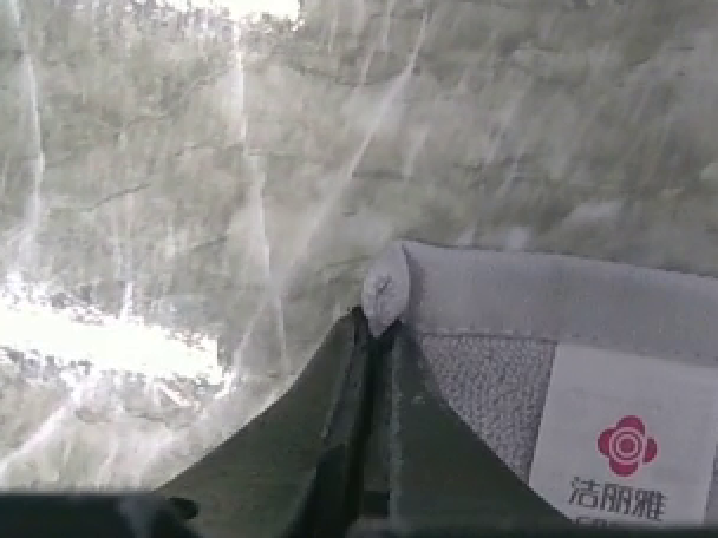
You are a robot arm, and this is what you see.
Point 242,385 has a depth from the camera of 0.157 m.
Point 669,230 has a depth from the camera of 0.148 m.
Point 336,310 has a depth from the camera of 0.153 m.
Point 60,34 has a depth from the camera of 0.142 m.
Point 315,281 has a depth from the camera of 0.152 m.
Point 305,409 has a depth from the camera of 0.105 m.
